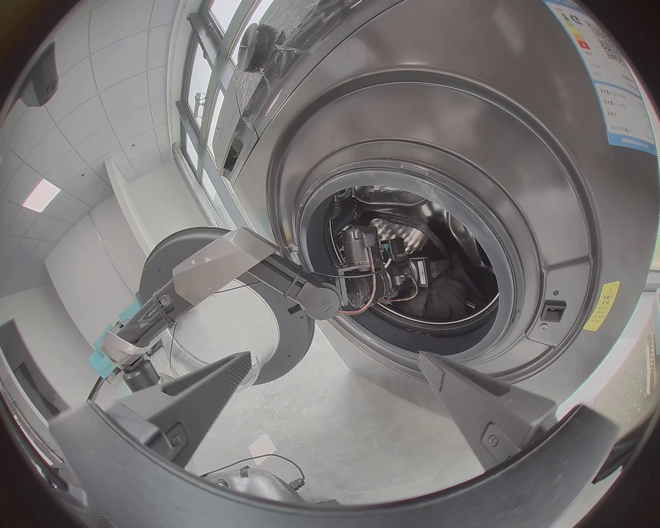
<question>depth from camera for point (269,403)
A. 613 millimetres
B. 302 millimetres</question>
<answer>A</answer>
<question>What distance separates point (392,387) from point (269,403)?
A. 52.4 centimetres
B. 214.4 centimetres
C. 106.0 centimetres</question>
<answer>A</answer>
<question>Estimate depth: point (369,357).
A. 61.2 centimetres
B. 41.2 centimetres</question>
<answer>B</answer>
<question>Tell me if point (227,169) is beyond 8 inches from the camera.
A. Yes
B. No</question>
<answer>A</answer>
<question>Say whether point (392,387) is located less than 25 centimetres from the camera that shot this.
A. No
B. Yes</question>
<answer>A</answer>
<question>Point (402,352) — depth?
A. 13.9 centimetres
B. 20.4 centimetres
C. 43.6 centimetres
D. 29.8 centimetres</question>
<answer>D</answer>
